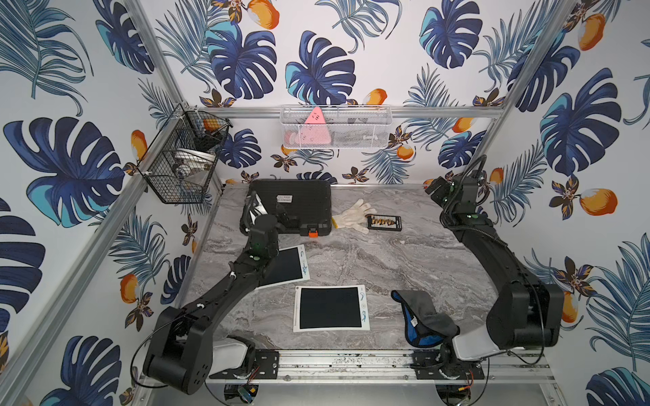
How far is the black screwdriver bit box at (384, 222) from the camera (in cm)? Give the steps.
True size: about 15.2 cm
Edges: (366, 221), (402, 224)
Size in pixels = sqrt((402 - 366)^2 + (224 - 221)^2) = 36 px
Focal length: about 250 px
Distance = focal length * true size / size in pixels = 250 * 15.2 / 36 = 105.6 cm
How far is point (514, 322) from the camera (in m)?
0.443
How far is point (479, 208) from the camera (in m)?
1.128
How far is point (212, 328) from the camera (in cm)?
50.9
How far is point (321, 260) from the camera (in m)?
0.991
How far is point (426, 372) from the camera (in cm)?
74.6
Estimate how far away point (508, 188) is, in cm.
94.1
